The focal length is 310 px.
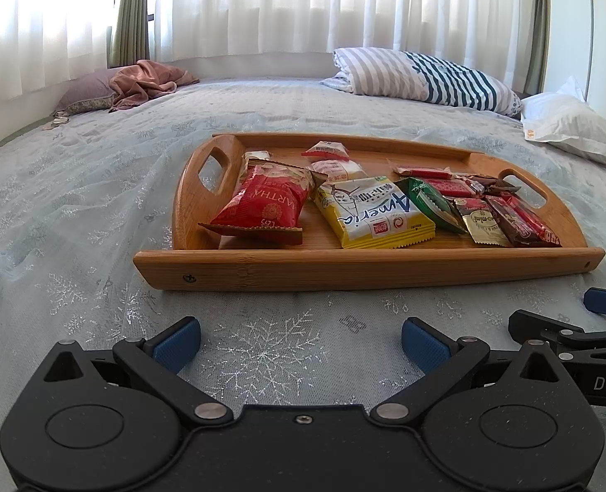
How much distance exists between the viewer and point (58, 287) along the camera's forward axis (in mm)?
149

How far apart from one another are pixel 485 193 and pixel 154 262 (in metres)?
0.296

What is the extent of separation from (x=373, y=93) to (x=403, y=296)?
102.6 centimetres

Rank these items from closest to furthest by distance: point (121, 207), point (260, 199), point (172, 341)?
point (172, 341), point (260, 199), point (121, 207)

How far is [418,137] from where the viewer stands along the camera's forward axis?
0.451m

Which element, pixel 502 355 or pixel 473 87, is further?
pixel 473 87

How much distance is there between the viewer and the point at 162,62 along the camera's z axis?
1317mm

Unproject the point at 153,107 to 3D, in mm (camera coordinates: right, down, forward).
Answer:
(-411, -382, 722)

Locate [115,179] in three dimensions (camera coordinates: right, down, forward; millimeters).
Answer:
(-194, -69, 273)

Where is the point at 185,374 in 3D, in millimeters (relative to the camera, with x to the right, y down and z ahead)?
(-51, 56, 119)

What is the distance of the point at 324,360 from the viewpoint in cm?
13.1

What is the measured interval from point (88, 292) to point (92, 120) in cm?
79.2

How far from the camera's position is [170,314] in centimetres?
14.9

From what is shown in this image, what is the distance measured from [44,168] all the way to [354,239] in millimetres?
465

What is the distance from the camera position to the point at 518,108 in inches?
42.27

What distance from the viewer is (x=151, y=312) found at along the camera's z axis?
0.147m

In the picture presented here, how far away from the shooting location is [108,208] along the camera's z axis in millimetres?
226

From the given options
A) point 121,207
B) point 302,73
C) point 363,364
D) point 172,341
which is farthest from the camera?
point 302,73

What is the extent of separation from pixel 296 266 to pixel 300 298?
19 millimetres

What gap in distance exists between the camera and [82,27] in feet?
2.579

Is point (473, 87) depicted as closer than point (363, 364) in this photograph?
No

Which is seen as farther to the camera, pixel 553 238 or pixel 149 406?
pixel 553 238

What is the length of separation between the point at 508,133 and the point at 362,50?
69.0 centimetres
